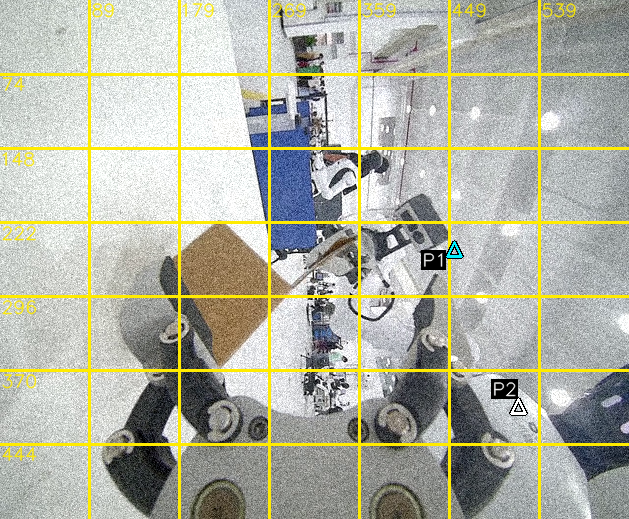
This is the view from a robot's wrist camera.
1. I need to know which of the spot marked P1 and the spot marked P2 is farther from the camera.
the spot marked P1
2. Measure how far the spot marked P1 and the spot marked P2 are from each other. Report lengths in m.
~6.68 metres
